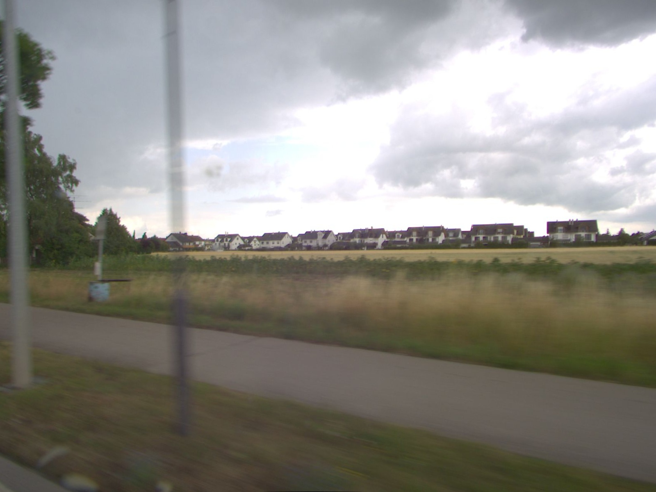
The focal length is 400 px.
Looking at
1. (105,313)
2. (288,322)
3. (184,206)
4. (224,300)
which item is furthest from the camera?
(105,313)

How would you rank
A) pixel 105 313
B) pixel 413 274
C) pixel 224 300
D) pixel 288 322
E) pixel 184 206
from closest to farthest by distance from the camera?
1. pixel 184 206
2. pixel 288 322
3. pixel 224 300
4. pixel 105 313
5. pixel 413 274

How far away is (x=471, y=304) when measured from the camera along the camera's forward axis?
272 inches

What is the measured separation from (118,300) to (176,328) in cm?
404

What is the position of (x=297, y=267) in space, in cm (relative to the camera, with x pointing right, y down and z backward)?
(-230, 155, -2987)

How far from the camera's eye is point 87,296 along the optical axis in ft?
39.9

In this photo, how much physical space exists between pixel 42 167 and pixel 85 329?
44.8 meters

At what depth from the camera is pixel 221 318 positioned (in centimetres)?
896

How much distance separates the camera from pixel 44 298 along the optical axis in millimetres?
13266

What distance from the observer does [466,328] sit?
269 inches

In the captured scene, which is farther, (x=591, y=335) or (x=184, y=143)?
(x=591, y=335)

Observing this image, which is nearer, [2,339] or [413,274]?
[2,339]

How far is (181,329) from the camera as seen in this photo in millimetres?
8457

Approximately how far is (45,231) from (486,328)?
173ft

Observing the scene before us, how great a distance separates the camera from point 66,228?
48.8m

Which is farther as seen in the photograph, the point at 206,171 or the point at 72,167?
the point at 72,167

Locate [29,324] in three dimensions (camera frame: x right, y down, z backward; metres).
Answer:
(-3.63, 0.91, -4.72)

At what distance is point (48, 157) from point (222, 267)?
95.9ft

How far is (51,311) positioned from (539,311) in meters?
12.2

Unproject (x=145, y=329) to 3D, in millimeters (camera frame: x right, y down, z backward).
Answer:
(-3946, 1728, -8496)

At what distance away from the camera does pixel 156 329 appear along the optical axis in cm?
840

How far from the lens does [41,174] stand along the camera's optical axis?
147 ft

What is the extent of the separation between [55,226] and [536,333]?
52.5 metres
